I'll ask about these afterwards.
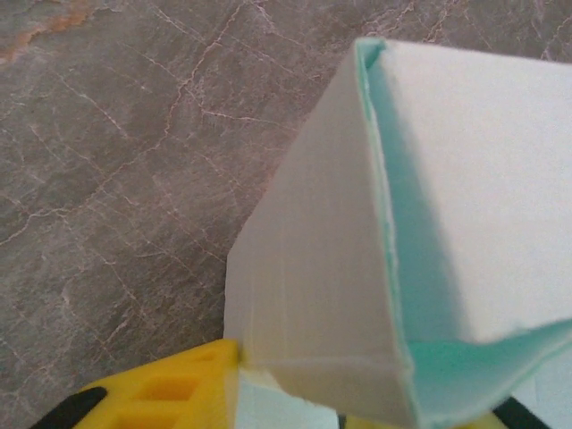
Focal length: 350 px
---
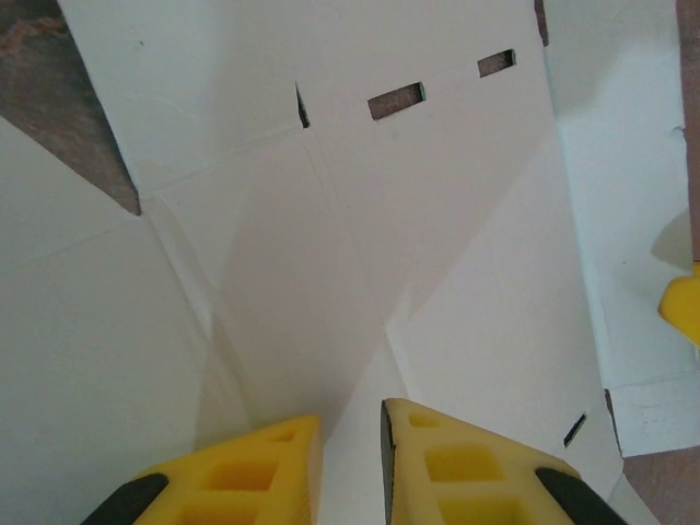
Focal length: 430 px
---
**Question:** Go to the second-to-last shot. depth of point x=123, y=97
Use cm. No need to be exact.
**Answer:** 13 cm

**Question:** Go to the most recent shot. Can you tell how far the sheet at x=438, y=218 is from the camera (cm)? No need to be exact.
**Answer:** 11 cm

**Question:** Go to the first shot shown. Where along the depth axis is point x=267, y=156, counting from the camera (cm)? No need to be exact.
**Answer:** 14 cm

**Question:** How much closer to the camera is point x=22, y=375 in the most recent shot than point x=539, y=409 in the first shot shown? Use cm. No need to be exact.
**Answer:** 11 cm

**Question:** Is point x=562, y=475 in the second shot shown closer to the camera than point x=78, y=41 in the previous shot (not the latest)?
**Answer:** yes

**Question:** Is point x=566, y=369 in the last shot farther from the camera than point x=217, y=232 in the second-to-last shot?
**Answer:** yes

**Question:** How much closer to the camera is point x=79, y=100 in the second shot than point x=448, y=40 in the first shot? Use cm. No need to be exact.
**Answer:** 12 cm

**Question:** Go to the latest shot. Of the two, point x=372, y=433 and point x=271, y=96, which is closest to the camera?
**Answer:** point x=271, y=96

